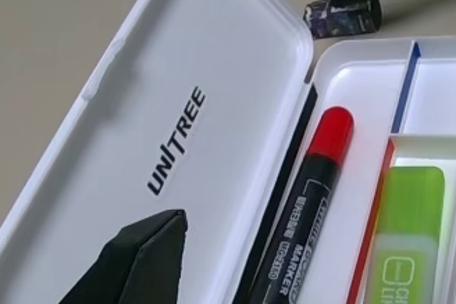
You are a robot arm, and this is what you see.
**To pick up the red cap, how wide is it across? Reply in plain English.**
1.6 cm or so.

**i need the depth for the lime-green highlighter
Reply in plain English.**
I'd say 20.7 cm.

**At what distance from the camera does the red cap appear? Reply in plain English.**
The depth is 25.8 cm.

